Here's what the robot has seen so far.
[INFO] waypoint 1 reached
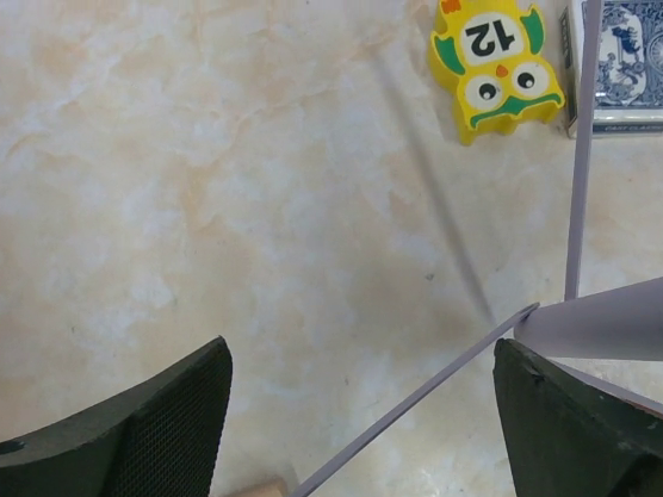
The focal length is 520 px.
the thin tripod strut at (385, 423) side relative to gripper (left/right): right
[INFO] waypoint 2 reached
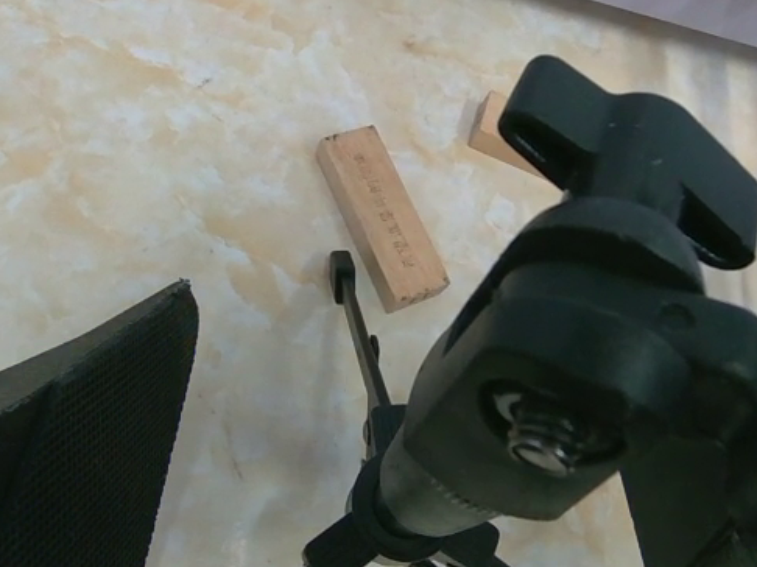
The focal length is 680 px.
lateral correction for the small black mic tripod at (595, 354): right
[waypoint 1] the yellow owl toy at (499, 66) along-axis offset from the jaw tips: 15.3 centimeters
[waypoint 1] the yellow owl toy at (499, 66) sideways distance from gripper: right 6.4 centimeters
